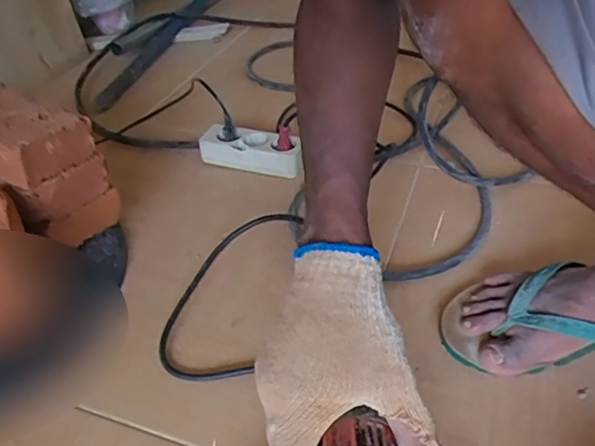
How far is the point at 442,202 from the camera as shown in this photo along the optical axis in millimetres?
716

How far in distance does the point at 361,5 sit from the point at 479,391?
361 mm

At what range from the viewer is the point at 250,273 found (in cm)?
63.5

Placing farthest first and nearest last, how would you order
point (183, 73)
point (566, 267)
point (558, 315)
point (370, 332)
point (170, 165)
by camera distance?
1. point (183, 73)
2. point (170, 165)
3. point (566, 267)
4. point (558, 315)
5. point (370, 332)

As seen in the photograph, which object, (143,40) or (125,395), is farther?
(143,40)

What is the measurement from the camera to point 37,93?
110.8 cm

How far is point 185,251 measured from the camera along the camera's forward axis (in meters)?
0.67

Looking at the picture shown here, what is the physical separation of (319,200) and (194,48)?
930 mm

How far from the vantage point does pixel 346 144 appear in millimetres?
373

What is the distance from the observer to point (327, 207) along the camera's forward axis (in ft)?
1.16

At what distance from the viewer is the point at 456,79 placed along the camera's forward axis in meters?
0.30

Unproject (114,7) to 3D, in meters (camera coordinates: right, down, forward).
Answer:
(-0.401, -0.472, 1.159)

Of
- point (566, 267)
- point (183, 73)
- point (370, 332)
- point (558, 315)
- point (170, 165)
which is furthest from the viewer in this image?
point (183, 73)

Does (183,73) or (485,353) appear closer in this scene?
(485,353)

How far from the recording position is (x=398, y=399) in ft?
1.04

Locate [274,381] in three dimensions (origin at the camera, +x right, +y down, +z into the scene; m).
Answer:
(-0.014, 0.098, 0.326)

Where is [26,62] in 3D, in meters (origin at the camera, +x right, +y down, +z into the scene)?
(-0.521, -0.308, 1.016)

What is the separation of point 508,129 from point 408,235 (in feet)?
1.13

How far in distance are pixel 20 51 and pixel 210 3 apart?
514 millimetres

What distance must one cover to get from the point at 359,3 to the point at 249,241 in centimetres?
34.6

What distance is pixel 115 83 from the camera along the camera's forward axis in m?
1.03

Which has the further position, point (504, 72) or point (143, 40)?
point (143, 40)

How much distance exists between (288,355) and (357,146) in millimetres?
155
